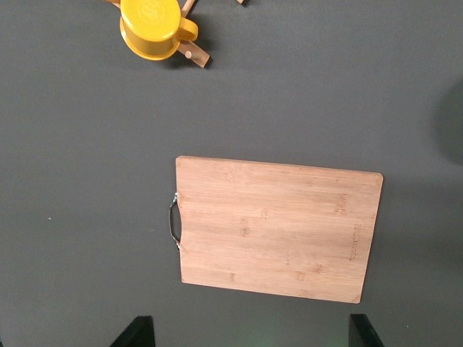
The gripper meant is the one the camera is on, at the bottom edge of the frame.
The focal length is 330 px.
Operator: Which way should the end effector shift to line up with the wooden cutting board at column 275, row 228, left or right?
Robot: Right.
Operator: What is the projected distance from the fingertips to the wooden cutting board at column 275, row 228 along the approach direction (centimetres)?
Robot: 40.0 centimetres.
